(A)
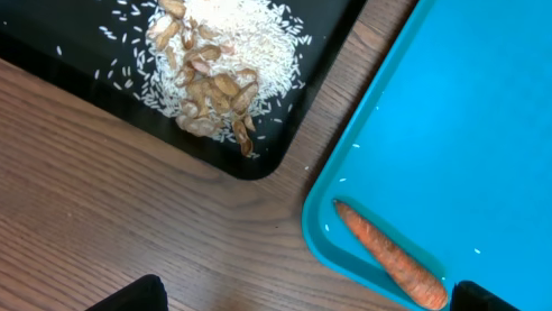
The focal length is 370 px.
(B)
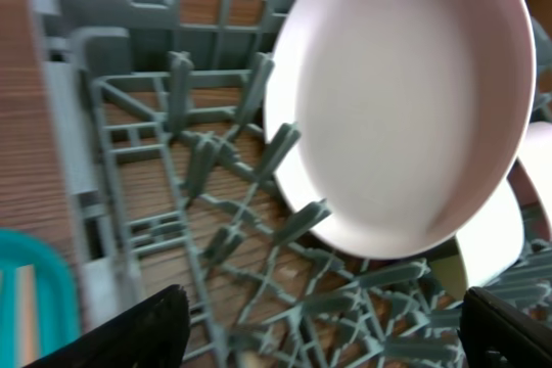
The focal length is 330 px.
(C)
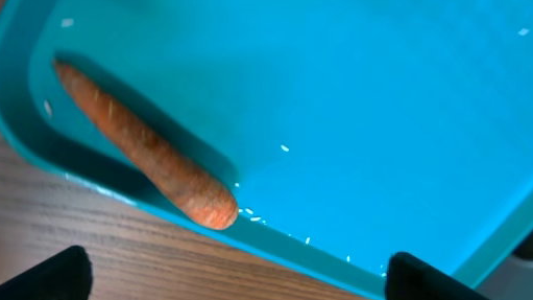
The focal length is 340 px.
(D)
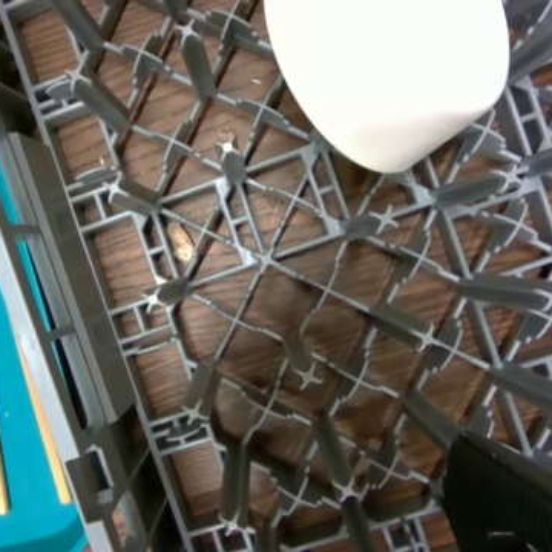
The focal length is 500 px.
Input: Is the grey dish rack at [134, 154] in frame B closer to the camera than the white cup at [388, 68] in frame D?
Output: nope
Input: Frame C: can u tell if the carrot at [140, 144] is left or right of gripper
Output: left
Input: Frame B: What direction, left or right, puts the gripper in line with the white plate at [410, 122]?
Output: right
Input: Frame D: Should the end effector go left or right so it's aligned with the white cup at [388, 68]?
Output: right
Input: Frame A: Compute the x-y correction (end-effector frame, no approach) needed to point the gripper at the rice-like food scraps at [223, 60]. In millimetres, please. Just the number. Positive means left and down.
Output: +62, -25
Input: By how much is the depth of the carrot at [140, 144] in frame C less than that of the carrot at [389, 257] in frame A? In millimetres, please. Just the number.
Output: 124
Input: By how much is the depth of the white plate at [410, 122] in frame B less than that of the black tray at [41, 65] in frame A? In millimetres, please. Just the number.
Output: 80
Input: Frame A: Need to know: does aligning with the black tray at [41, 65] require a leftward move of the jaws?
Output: yep
